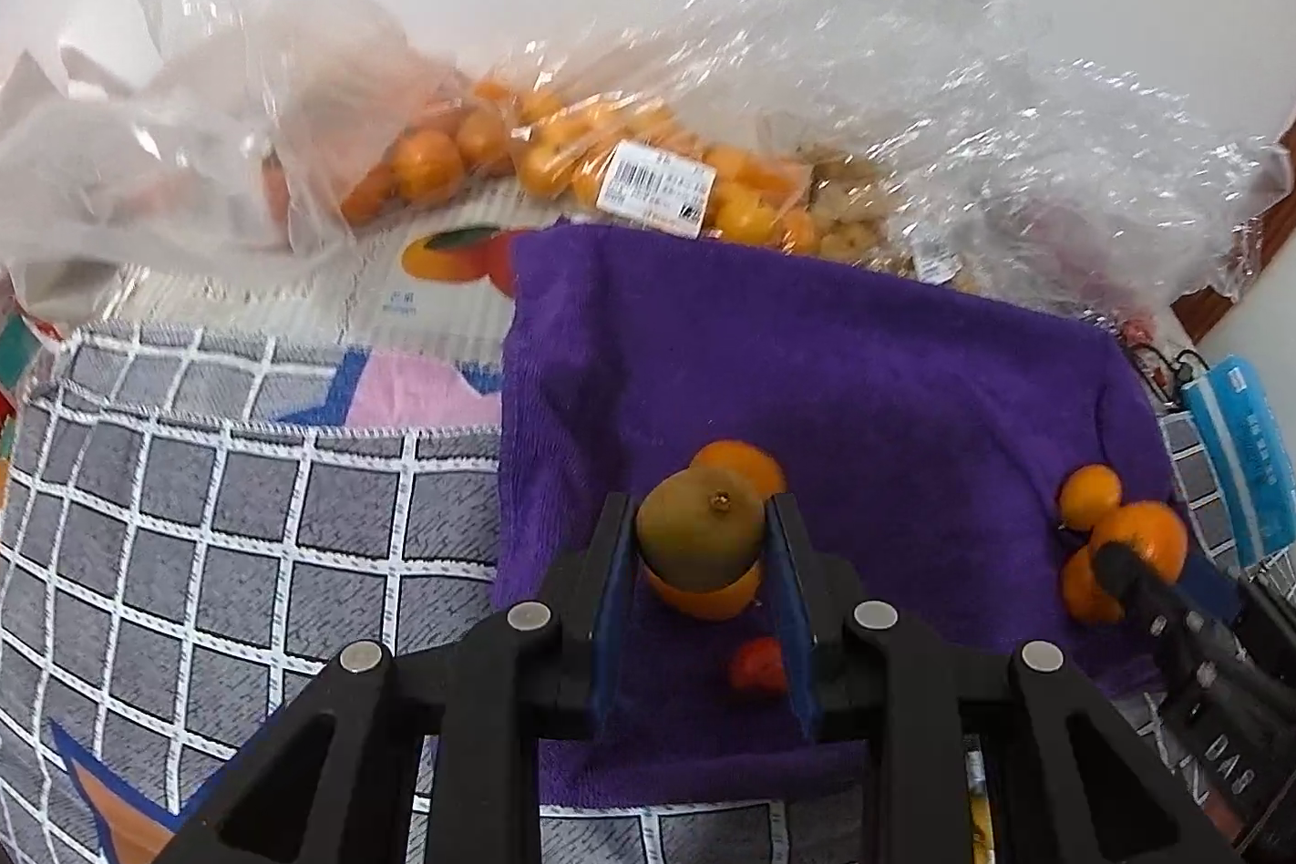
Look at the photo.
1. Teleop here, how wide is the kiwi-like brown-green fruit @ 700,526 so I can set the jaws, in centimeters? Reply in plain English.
The span of the kiwi-like brown-green fruit @ 700,526 from edge to edge is 2.6 centimeters.
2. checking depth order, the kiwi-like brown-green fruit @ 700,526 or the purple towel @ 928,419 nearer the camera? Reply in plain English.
Comparing the kiwi-like brown-green fruit @ 700,526 with the purple towel @ 928,419, the nearer to the camera is the kiwi-like brown-green fruit.
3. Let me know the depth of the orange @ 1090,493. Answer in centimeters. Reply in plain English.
The distance between the lens and the orange @ 1090,493 is 22.1 centimeters.
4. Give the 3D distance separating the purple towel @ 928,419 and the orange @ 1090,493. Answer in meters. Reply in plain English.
The straight-line distance between the purple towel @ 928,419 and the orange @ 1090,493 is 0.095 meters.
